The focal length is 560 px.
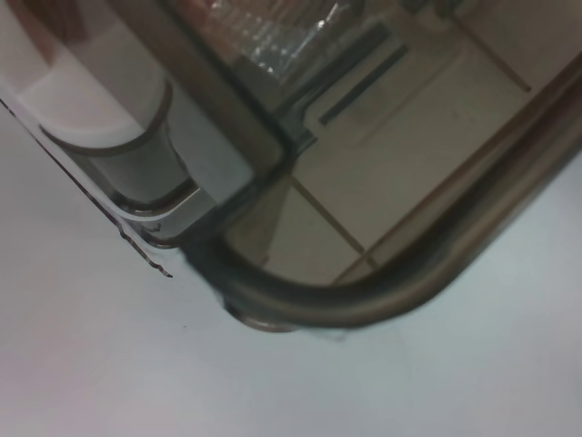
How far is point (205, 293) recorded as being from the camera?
302mm

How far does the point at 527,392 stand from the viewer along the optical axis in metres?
0.31

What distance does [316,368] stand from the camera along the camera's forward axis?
30.4 centimetres

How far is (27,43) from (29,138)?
7.81 inches

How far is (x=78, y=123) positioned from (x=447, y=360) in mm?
245

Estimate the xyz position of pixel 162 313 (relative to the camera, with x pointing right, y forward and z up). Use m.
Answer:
(-0.069, 0.301, -0.048)

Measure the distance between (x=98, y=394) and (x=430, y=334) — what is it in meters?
0.18

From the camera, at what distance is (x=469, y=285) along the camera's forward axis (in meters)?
0.31

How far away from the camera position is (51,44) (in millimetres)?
128

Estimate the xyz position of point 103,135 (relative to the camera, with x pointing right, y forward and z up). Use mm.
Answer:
(-43, 130, 21)

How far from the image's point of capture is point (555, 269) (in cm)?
31.4

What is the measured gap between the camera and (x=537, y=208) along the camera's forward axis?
0.31m

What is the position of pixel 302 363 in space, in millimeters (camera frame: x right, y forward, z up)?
(6, 304, -76)

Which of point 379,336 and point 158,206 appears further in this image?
point 379,336

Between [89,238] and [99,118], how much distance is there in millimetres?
188

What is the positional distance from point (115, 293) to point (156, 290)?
2.2 cm

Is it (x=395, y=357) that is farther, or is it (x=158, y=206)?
(x=395, y=357)

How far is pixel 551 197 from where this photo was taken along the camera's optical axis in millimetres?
315

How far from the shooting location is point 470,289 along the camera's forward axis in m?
0.31

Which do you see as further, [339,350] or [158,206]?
[339,350]

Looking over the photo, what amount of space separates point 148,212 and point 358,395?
0.535ft
